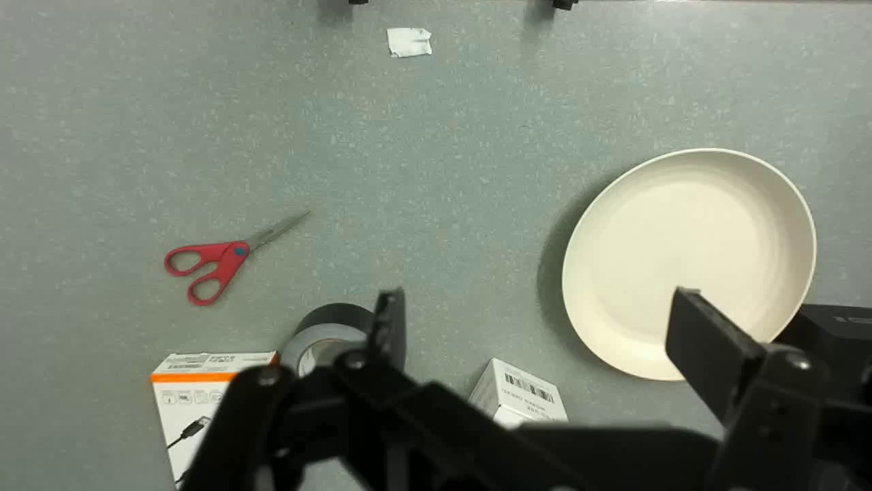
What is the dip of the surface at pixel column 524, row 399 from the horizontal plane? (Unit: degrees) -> 89°
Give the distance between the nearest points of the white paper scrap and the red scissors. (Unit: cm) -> 18.5 cm
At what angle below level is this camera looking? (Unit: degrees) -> 71°
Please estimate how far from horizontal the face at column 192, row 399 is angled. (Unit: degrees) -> 1°
